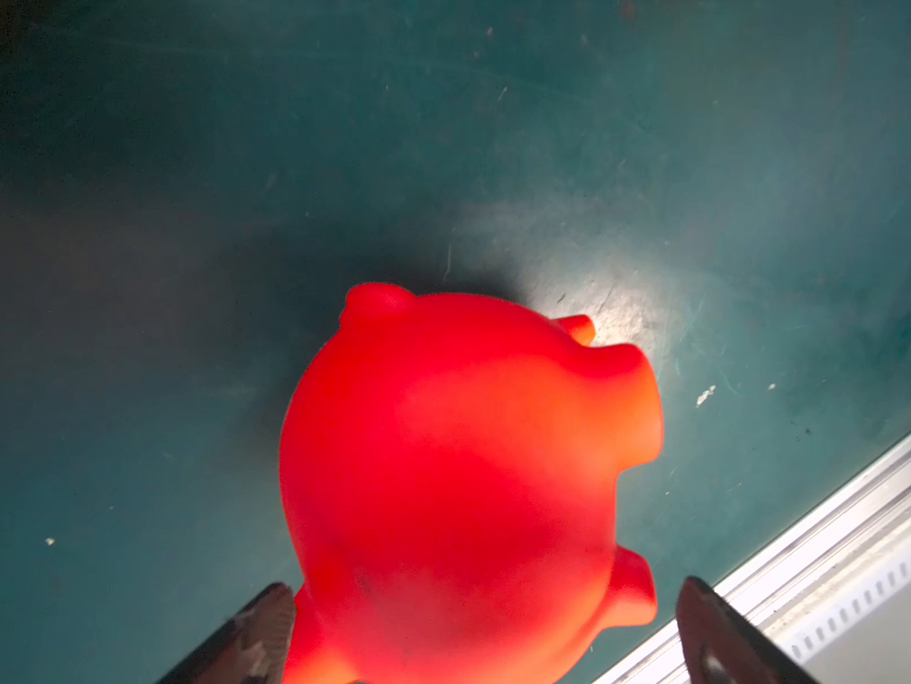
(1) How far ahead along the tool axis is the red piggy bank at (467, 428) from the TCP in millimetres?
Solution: 15
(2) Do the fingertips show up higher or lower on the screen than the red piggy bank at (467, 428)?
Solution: lower
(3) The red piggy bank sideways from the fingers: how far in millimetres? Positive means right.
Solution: -4
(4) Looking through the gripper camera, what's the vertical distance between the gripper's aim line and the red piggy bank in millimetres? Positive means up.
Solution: +30
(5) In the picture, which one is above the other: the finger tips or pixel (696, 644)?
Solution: the finger tips
